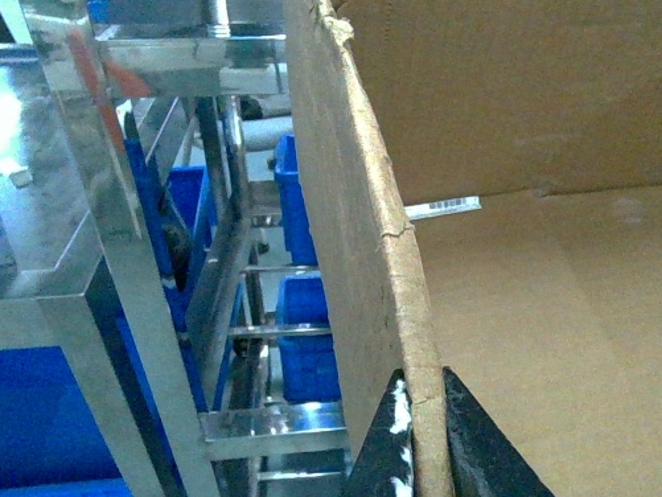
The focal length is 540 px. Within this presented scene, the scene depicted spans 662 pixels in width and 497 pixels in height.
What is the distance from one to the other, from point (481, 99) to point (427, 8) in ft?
0.223

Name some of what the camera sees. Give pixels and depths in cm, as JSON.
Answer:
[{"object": "white sticker strip", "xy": [443, 205], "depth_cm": 35.2}]

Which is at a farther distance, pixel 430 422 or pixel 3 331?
pixel 3 331

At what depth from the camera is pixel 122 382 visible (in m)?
0.479

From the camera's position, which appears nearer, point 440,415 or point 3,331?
point 440,415

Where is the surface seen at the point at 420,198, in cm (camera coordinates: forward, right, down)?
(35.2, 6.0, -3.3)

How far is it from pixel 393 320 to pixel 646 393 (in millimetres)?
251

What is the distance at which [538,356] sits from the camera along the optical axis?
11.27 inches

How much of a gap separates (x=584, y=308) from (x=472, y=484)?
27.0 cm

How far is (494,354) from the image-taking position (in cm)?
28.7

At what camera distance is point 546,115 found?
30.3 centimetres

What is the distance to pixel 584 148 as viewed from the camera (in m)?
0.330

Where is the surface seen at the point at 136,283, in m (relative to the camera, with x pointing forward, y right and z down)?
(0.415, -0.145, 0.027)

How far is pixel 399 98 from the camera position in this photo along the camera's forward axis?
0.278 m

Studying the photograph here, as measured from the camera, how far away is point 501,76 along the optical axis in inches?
10.86

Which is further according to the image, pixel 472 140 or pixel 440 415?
pixel 472 140

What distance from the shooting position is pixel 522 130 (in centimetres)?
31.2

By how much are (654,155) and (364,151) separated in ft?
1.055
